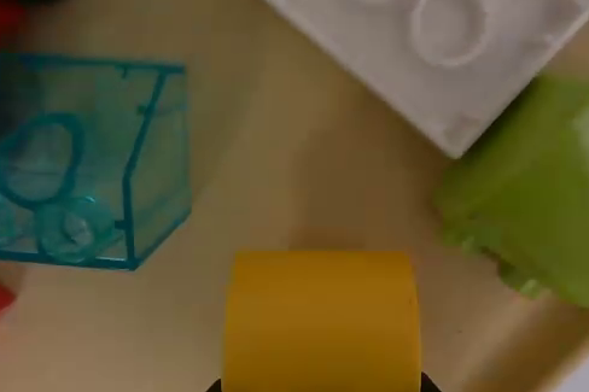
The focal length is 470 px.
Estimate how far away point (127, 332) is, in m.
0.118
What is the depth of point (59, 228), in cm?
7.8
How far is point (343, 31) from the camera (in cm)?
7.9
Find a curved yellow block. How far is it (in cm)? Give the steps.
Position in the image: (320, 323)
Opposite edges: (221, 383), (420, 383)
Span in pixels = 420 - 221 = 199 px
Real span ~ 3.2 cm
Depth = focal length * real span / span in pixels = 470 * 3.2 / 199 = 7.6 cm
